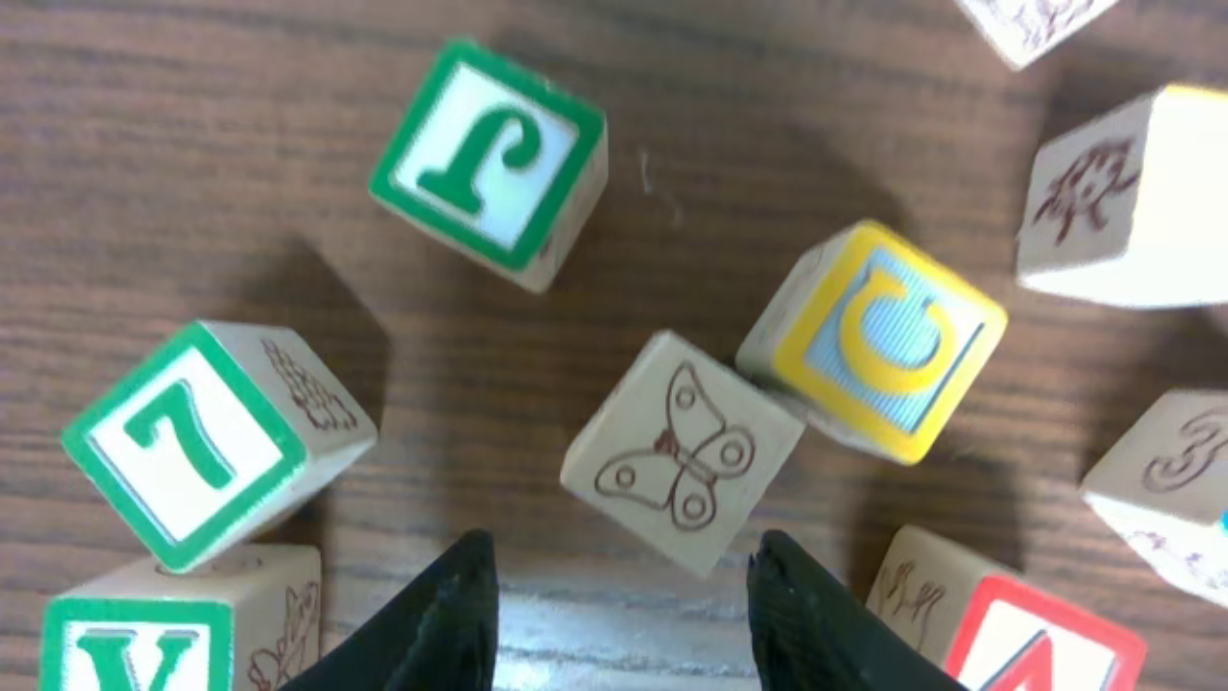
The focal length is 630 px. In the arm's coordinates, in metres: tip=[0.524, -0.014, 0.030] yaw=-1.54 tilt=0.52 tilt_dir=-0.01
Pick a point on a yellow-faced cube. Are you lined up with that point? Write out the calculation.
Yellow-faced cube: pixel (875, 334)
Spot straight below the gripper: (609, 519)
Gap right in the picture ≈ 0.041 m
Gap up in the picture ≈ 0.036 m
Picture right, in the arm's axes = (cos(yaw), sin(yaw)) = (cos(-1.54), sin(-1.54)) = (0.031, -1.000)
Picture up, in the arm's axes = (-sin(yaw), cos(yaw)) = (1.000, 0.031)
Move = gap right * picture right + gap up * picture up = 0.041 * (0.031, -1.000) + 0.036 * (1.000, 0.031) = (0.037, -0.040) m
Target = tip + move = (0.524, -0.014) + (0.037, -0.040) = (0.561, -0.054) m
Distance to move = sqrt(0.037^2 + (-0.040)^2) = 0.054 m
Lined up (within 0.02 m)? 0.054 >= 0.02, so no
